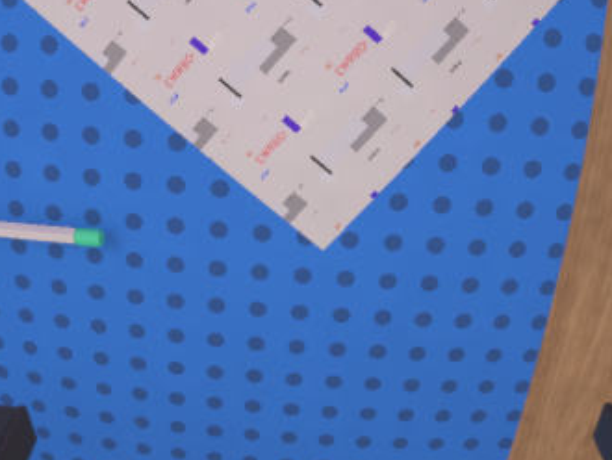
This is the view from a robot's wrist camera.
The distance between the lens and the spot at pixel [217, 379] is 388 millimetres.
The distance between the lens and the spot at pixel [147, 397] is 396 millimetres.
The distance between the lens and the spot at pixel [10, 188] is 344 millimetres.
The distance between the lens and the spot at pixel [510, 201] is 342 millimetres.
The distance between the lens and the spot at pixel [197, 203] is 345 millimetres.
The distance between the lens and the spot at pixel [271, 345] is 378 millimetres.
